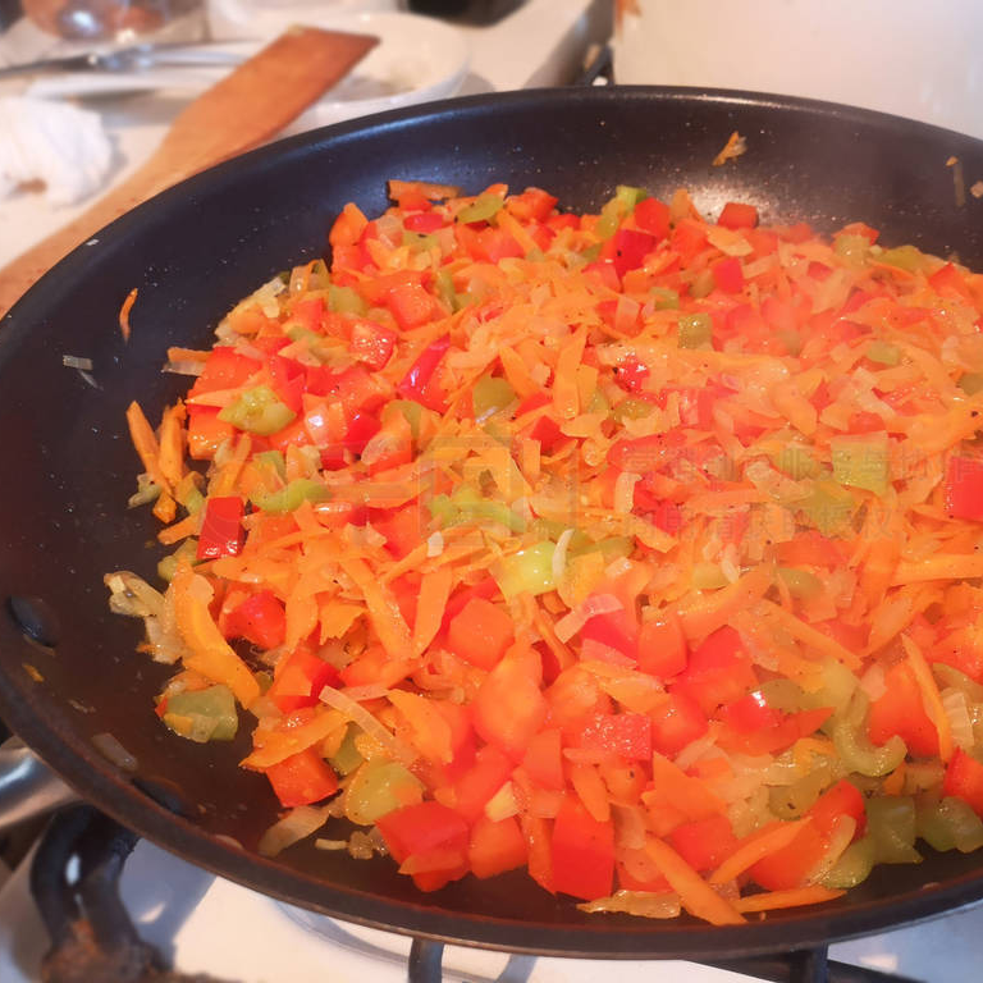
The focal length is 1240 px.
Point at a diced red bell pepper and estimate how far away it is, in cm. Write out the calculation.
Position in the image: (581, 853)
Endpoints: (572, 796), (590, 899)
Apparent span = sqrt((590 - 572)^2 + (899 - 796)^2) = 105 px
Physical span: about 2.0 cm
Distance = focal length * physical span / apparent span = 1240 * 2.0 / 105 = 23.6 cm
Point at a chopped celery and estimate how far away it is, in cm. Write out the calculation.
Position in the image: (862, 744)
Endpoints: (840, 713), (888, 772)
Apparent span = sqrt((888 - 840)^2 + (772 - 713)^2) = 76 px
Physical span: about 1.5 cm
Distance = focal length * physical span / apparent span = 1240 * 1.5 / 76 = 24.5 cm
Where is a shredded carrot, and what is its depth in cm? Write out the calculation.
Position in the image: (690, 886)
Endpoints: (647, 840), (740, 924)
Apparent span = sqrt((740 - 647)^2 + (924 - 840)^2) = 125 px
Physical span: about 2.3 cm
Distance = focal length * physical span / apparent span = 1240 * 2.3 / 125 = 22.8 cm
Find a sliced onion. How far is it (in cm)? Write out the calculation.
Position in the image: (364, 721)
Endpoints: (324, 689), (410, 759)
Apparent span = sqrt((410 - 324)^2 + (759 - 689)^2) = 111 px
Physical span: about 2.3 cm
Distance = focal length * physical span / apparent span = 1240 * 2.3 / 111 = 25.7 cm
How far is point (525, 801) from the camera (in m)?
0.24
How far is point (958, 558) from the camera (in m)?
0.27
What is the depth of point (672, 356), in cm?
31.2
